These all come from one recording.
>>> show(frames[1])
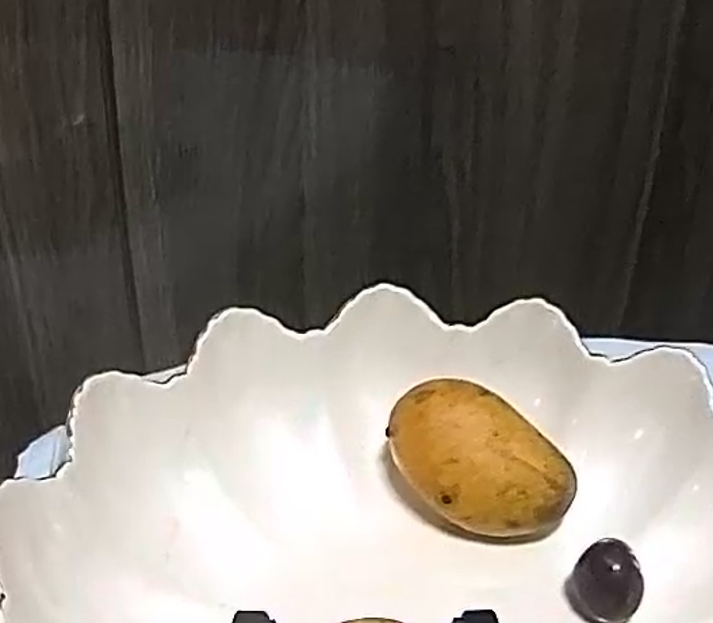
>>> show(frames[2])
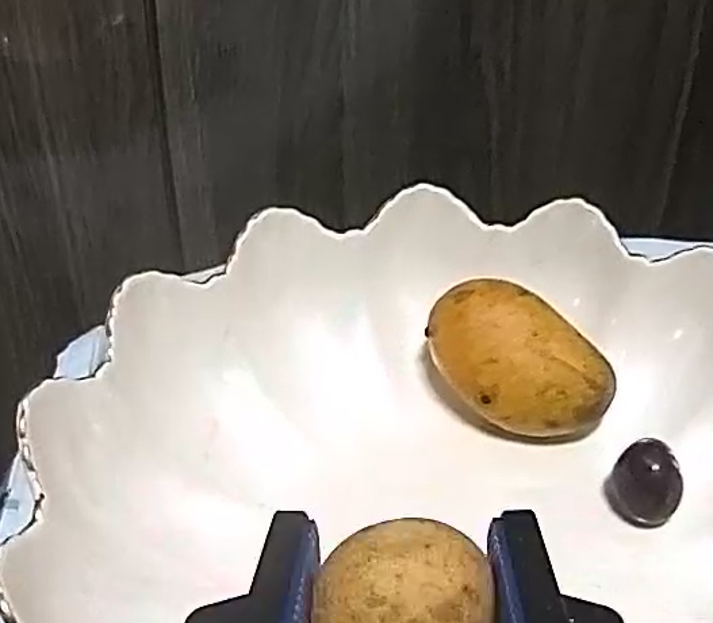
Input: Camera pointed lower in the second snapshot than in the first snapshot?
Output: Yes.
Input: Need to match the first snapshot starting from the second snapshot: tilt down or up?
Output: Up.
